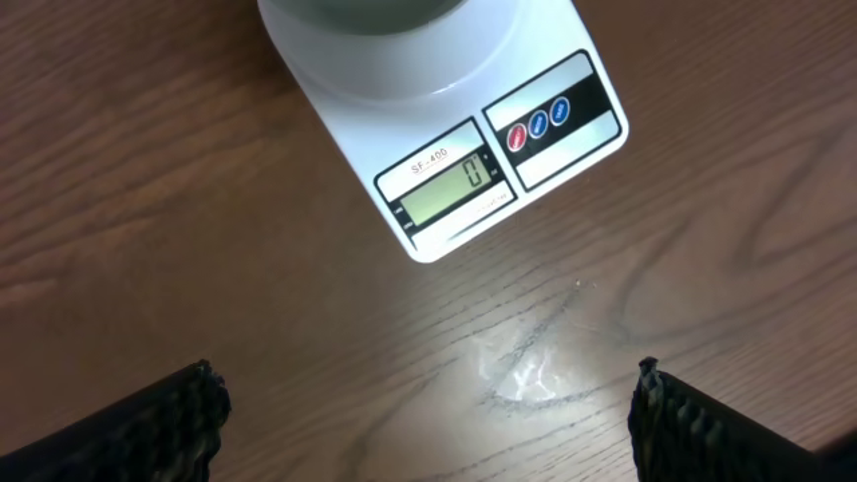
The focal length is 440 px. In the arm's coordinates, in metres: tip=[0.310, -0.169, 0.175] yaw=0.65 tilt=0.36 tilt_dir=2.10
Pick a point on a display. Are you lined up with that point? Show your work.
Display: pixel (465, 178)
Where the gripper would land: (417, 265)
Error right in the picture ≈ 0.027 m
Error up in the picture ≈ 0.054 m
Picture right, in the arm's axes = (cos(yaw), sin(yaw)) = (cos(0.65), sin(0.65)) = (0.796, 0.605)
Picture up, in the arm's axes = (-sin(yaw), cos(yaw)) = (-0.605, 0.796)
Move = error right × picture right + error up × picture up = 0.027 × (0.796, 0.605) + 0.054 × (-0.605, 0.796) = (-0.011, 0.059) m
Goal = tip + move = (0.310, -0.169) + (-0.011, 0.059) = (0.299, -0.110) m
Length of the move = √((-0.011)² + 0.059²) = 0.060 m
Lined up (within 0.02 m)? 0.060 ≥ 0.02, so no
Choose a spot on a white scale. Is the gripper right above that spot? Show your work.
White scale: pixel (465, 101)
Where the gripper would land: (417, 265)
Error right in the picture ≈ 0.025 m
Error up in the picture ≈ 0.097 m
Picture right, in the arm's axes = (cos(yaw), sin(yaw)) = (cos(0.65), sin(0.65)) = (0.796, 0.605)
Picture up, in the arm's axes = (-sin(yaw), cos(yaw)) = (-0.605, 0.796)
Move = error right × picture right + error up × picture up = 0.025 × (0.796, 0.605) + 0.097 × (-0.605, 0.796) = (-0.039, 0.092) m
Goal = tip + move = (0.310, -0.169) + (-0.039, 0.092) = (0.271, -0.077) m
Length of the move = √((-0.039)² + 0.092²) = 0.100 m
Lined up (within 0.02 m)? 0.100 ≥ 0.02, so no
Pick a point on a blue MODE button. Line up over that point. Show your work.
Blue MODE button: pixel (560, 107)
Where the gripper would land: (417, 265)
Error right in the picture ≈ 0.080 m
Error up in the picture ≈ 0.095 m
Picture right, in the arm's axes = (cos(yaw), sin(yaw)) = (cos(0.65), sin(0.65)) = (0.796, 0.605)
Picture up, in the arm's axes = (-sin(yaw), cos(yaw)) = (-0.605, 0.796)
Move = error right × picture right + error up × picture up = 0.080 × (0.796, 0.605) + 0.095 × (-0.605, 0.796) = (0.006, 0.124) m
Goal = tip + move = (0.310, -0.169) + (0.006, 0.124) = (0.316, -0.045) m
Length of the move = √(0.006² + 0.124²) = 0.124 m
Lined up to begin with (within 0.02 m)? 0.124 ≥ 0.02, so no
